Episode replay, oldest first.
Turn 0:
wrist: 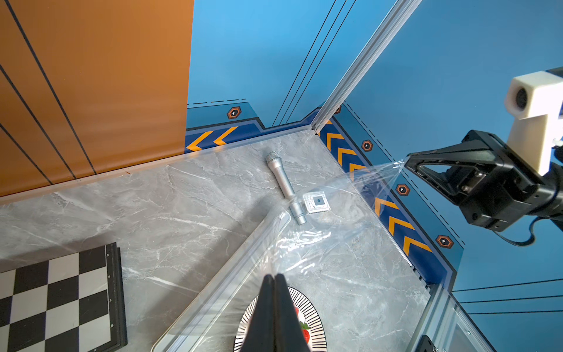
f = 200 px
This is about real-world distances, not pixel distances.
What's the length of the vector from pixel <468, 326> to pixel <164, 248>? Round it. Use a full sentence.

In the real scene, pixel <468, 326> and pixel <164, 248> are separated by 95 cm, point to point.

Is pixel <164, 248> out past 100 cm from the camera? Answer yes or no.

no

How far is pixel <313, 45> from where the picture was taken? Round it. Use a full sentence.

The distance between the lens and pixel <313, 45> is 53 cm.

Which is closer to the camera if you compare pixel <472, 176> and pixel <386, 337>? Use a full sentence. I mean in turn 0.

Of pixel <386, 337> and pixel <472, 176>, the one nearer the lens is pixel <472, 176>.

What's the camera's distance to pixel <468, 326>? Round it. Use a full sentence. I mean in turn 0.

From where the picture was taken, pixel <468, 326> is about 64 cm away.

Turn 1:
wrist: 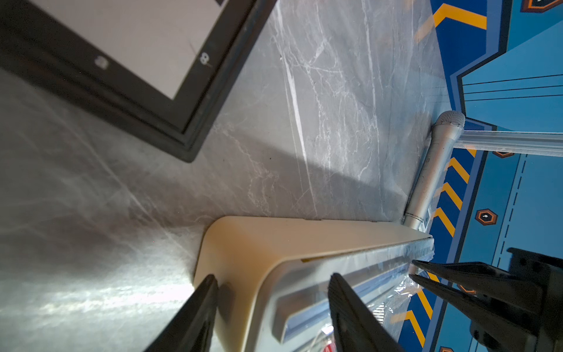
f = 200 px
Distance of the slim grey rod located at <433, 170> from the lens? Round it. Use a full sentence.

The z-distance from the camera to the slim grey rod located at <433, 170> is 38 cm.

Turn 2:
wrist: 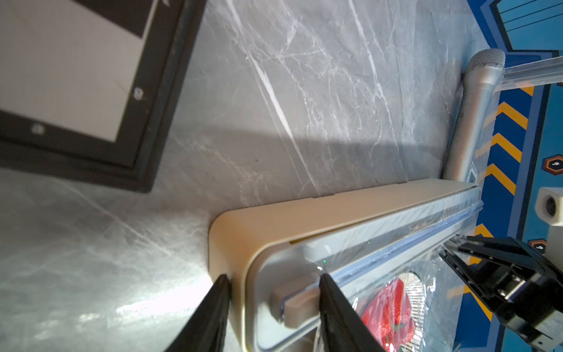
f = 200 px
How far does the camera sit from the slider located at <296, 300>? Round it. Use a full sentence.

From where the picture was taken, the slider located at <296, 300> is about 9 cm away.

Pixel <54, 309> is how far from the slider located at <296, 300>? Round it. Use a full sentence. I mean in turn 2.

A straight line from the slider located at <296, 300> to pixel <54, 309> would be 12 cm long.

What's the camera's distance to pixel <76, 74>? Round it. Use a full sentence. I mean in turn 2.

In camera coordinates, pixel <76, 74> has a depth of 6 cm.

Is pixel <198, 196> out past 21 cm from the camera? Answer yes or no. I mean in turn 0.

yes

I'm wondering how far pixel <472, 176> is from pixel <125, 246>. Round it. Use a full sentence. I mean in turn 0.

The segment joining pixel <125, 246> and pixel <472, 176> has a length of 58 cm.

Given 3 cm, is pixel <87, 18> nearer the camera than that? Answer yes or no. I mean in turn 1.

no

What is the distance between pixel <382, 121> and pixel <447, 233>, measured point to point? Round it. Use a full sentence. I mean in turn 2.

The estimated distance from pixel <447, 233> to pixel <382, 121> is 13 cm.

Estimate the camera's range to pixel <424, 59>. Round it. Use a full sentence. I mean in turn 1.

The distance from the camera to pixel <424, 59> is 32 cm.

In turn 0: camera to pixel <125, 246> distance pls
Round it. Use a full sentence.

Relative to the camera, pixel <125, 246> sits at a depth of 40 cm.

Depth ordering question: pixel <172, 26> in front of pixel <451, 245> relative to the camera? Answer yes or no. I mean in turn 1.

yes

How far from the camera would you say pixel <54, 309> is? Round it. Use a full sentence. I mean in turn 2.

Pixel <54, 309> has a depth from the camera of 9 cm.

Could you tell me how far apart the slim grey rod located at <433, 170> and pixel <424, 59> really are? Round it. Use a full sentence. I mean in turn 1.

Taking depth into account, the slim grey rod located at <433, 170> and pixel <424, 59> are 19 cm apart.

